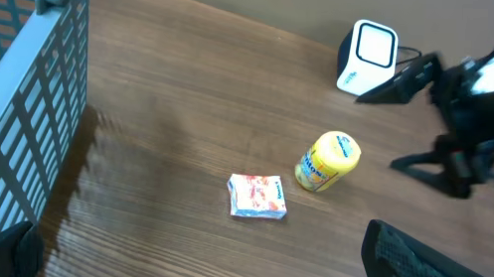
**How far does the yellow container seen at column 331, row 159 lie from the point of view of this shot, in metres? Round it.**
about 0.41 m

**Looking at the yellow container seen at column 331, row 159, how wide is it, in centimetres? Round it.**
about 5 cm

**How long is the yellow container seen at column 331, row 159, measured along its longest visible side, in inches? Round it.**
about 4 in

